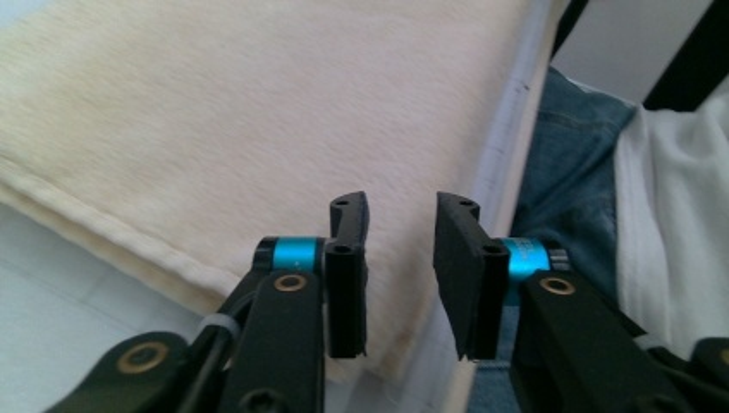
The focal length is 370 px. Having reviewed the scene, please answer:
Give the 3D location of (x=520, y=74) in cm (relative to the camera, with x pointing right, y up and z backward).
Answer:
(9.3, 7.9, -22.3)

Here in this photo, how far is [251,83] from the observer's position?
0.616 ft

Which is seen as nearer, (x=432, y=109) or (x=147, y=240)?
(x=147, y=240)

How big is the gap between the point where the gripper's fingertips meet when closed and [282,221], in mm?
49

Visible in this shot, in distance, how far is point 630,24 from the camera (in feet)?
3.409

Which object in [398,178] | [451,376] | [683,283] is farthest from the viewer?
[683,283]

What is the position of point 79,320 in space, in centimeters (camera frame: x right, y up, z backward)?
(-9.4, -3.8, -12.2)

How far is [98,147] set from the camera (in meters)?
0.157

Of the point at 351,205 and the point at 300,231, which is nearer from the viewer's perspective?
the point at 351,205

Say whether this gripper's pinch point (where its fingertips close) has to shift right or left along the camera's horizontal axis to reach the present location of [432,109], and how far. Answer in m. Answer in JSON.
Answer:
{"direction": "right", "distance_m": 0.025}

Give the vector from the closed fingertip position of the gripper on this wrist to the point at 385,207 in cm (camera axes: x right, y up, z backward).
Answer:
(-0.1, 0.7, -4.1)

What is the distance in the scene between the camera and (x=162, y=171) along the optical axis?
155 mm

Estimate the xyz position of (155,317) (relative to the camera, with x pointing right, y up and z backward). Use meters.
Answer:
(-0.070, -0.037, -0.125)

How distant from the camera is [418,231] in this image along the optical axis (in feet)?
0.483

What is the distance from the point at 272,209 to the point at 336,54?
0.344 ft

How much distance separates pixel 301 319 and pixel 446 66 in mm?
186

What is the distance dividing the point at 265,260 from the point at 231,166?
0.091 meters

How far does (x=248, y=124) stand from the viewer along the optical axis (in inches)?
6.82

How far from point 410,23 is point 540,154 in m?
0.158

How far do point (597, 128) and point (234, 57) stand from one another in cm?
28.6

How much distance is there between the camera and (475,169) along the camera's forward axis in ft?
0.579

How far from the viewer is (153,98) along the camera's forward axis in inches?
6.91

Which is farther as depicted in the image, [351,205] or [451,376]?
[451,376]

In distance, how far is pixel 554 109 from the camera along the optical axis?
32.5cm

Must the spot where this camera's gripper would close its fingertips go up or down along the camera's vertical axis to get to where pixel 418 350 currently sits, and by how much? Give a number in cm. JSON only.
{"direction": "down", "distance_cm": 3.7}

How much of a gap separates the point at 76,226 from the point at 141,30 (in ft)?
0.397

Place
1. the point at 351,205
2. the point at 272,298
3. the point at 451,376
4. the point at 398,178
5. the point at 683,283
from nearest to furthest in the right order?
the point at 272,298, the point at 351,205, the point at 451,376, the point at 398,178, the point at 683,283
